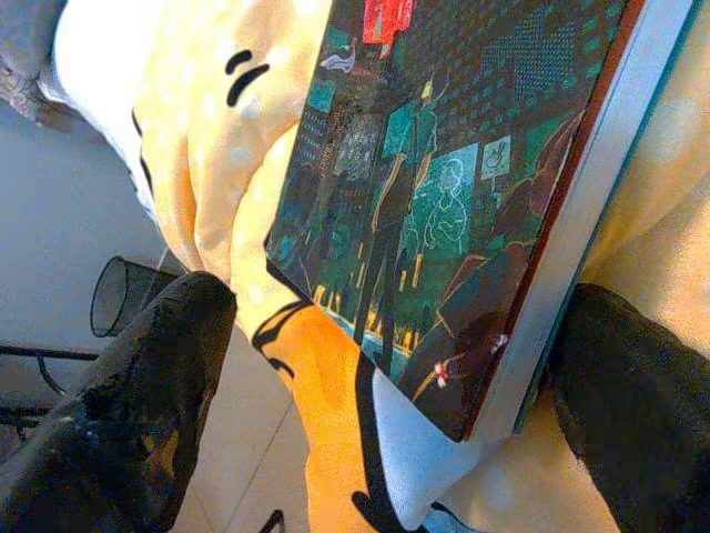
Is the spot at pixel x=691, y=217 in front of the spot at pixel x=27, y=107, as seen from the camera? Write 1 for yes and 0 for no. 1
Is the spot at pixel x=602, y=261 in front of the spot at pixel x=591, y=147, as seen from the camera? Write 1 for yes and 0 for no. 0
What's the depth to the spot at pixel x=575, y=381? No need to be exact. 84 mm
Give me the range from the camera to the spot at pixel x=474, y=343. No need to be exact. 88 mm
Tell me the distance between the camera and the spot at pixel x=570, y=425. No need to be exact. 85 mm
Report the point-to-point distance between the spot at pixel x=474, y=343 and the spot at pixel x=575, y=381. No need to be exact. 20 mm
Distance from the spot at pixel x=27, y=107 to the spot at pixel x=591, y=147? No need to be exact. 1164 mm
